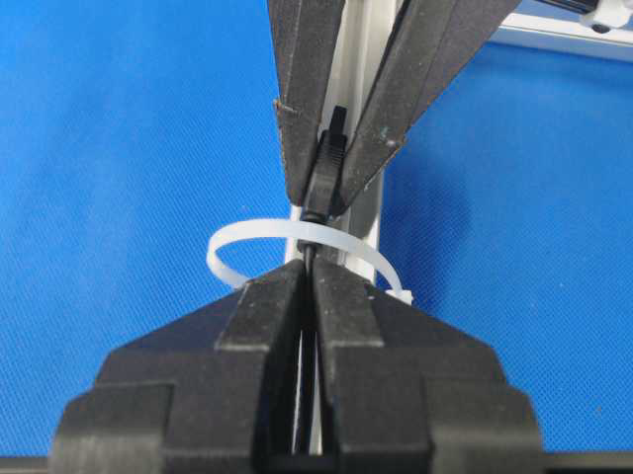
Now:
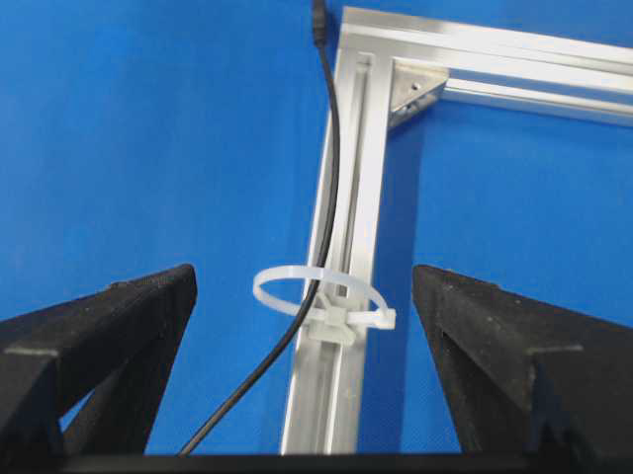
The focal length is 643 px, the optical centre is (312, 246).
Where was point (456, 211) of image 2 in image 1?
[481, 174]
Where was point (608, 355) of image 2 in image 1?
on the gripper
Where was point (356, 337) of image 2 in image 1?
hidden
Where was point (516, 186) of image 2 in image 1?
[555, 142]
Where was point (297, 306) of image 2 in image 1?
hidden
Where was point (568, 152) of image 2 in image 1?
[616, 102]
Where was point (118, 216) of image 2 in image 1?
[40, 182]
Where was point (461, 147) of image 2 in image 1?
[483, 96]
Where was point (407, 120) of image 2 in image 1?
hidden
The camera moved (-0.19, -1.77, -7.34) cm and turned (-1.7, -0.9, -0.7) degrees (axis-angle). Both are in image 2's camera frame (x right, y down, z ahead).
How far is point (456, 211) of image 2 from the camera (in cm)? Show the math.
Same point in image 1: (481, 174)
Lens distortion: small
Without the rotation = (481, 174) rotated by (1.7, 0.9, 0.7) degrees = (493, 156)
Parallax in y = 156 - 211 = -55 px
Pixels from centre = 156 - 246 = -90 px
Depth = (focal length · move down - pixels from centre · move ahead) / parallax = (643 · (-1.77) - (-90) · (-7.34)) / (-55) = (-1138.11 - 660.6) / (-55) = -1798.71 / (-55) = 32.7 cm
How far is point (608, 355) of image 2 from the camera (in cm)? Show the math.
Same point in image 1: it moves with the camera, so can't triangulate
Estimated depth ≈ 9.3 cm
